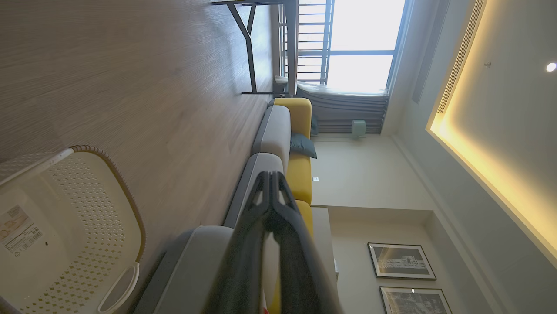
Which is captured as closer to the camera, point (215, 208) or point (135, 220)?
point (135, 220)

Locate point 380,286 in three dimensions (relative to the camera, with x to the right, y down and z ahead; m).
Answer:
(1.039, 1.349, 2.064)

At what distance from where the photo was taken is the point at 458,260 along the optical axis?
80.76 inches

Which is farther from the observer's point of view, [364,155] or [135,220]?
[364,155]

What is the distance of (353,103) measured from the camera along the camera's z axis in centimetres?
362.0

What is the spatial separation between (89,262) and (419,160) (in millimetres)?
3617

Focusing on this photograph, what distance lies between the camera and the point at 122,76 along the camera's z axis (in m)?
0.598

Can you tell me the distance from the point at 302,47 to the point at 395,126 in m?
2.071

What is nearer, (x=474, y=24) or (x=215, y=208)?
(x=215, y=208)

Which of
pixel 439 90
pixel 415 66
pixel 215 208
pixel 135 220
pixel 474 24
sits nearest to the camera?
pixel 135 220

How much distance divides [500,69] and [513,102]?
34.7 cm

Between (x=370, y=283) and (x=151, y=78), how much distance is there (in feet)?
8.169

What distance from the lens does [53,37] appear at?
414 millimetres

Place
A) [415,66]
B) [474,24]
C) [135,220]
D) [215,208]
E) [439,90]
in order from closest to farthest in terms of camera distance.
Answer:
1. [135,220]
2. [215,208]
3. [474,24]
4. [439,90]
5. [415,66]

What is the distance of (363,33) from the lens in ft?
10.419

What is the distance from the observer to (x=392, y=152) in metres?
3.418

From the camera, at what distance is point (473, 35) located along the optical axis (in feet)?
6.863

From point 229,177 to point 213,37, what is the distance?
890 mm

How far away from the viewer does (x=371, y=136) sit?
12.658 feet

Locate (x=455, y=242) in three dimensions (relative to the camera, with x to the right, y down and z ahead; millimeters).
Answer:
(1862, 950, 2128)

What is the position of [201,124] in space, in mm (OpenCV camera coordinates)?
(-380, -131, 1084)

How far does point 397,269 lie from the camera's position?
2.194 m

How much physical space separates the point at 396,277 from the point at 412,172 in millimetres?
1527
